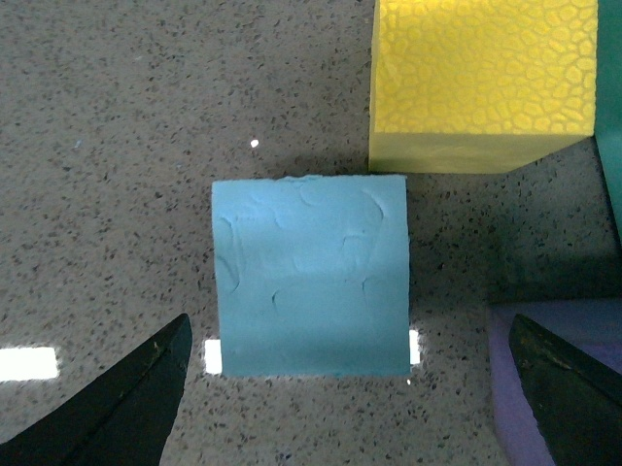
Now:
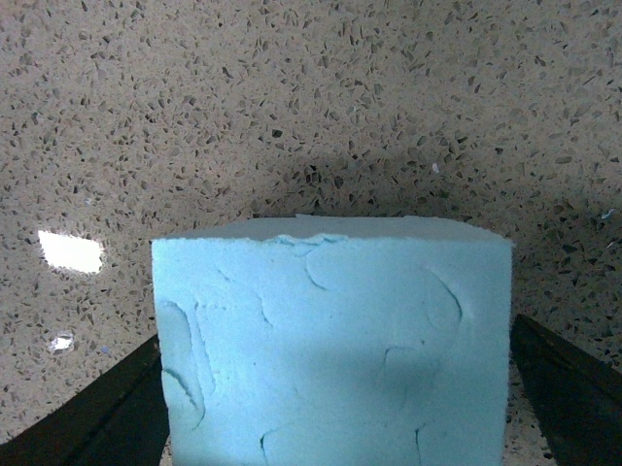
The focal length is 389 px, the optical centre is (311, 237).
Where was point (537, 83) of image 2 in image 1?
[23, 83]
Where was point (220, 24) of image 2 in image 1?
out of view
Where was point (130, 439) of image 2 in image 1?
on the gripper
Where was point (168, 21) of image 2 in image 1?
out of view
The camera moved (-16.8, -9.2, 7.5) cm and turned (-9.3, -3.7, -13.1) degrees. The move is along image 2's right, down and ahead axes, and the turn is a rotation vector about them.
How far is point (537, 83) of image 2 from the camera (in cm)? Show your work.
Match in image 1: (23, 83)
Lens distortion: small
With the camera's turn undone = (23, 83) rotated by (9.3, 3.7, 13.1) degrees = (86, -51)
Parallax in x = 86 − 537 = -451 px
Pixels from centre = 86 − 311 = -225 px
Depth = (focal length × move right − pixels from centre × move ahead) ÷ parallax = (389 × (-16.8) − (-225) × 7.5) ÷ (-451) = (-6535.2 − (-1687.5)) ÷ (-451) = -4847.7 ÷ (-451) = 10.7 cm
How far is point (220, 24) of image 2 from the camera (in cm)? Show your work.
Match in image 1: out of view, so can't triangulate
Depth by eye ≈ 12.0 cm
